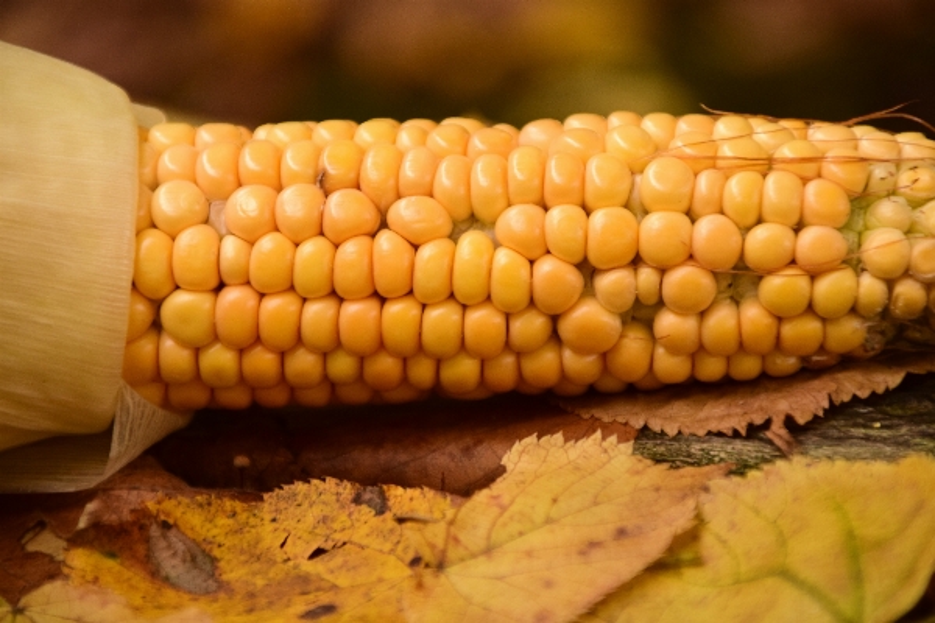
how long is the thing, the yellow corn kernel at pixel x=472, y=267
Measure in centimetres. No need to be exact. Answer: 1 cm
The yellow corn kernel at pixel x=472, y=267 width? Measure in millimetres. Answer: 6 mm
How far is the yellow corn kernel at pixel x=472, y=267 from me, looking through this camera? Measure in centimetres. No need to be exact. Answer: 19 cm
